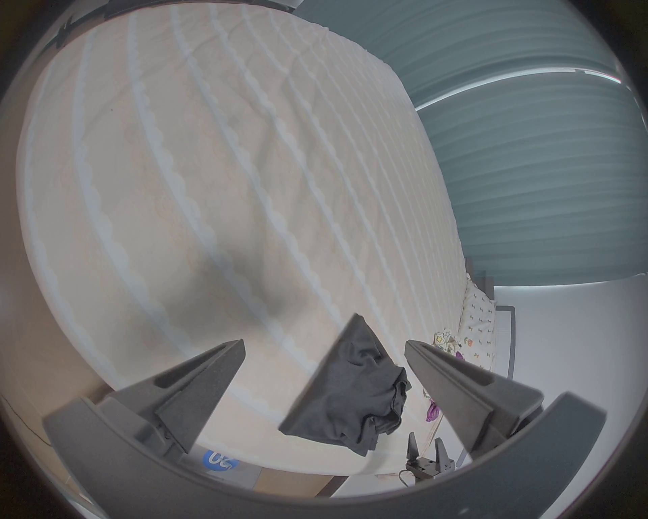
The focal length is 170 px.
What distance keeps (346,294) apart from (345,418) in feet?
0.671

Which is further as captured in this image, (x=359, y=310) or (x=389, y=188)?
(x=389, y=188)

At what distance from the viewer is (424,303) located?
1.585 ft

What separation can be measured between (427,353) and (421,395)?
0.700 m

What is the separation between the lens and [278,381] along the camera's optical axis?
6.89 inches

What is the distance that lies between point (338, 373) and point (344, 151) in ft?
1.159

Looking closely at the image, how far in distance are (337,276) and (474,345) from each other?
1.299m

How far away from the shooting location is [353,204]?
28.0 centimetres

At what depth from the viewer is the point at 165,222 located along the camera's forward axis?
0.116 m

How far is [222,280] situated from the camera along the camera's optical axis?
14.9 centimetres

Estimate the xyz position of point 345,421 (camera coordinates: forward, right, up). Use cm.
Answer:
(21.7, 3.5, -25.8)

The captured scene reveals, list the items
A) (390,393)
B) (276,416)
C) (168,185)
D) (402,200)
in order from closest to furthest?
(168,185), (276,416), (390,393), (402,200)

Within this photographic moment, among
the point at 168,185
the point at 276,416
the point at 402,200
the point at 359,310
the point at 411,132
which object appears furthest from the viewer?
the point at 411,132

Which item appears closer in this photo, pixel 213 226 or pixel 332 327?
pixel 213 226

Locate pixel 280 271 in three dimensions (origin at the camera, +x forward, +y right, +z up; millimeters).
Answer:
(190, -47, -13)

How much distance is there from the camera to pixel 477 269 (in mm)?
1424

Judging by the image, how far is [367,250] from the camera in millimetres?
298

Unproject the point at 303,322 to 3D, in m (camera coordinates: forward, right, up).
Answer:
(0.205, -0.024, -0.076)

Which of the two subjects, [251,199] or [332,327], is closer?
[251,199]

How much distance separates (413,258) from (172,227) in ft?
1.595

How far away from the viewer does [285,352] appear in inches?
7.29

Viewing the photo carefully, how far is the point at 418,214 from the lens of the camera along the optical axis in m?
0.492

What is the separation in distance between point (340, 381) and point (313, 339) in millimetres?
81
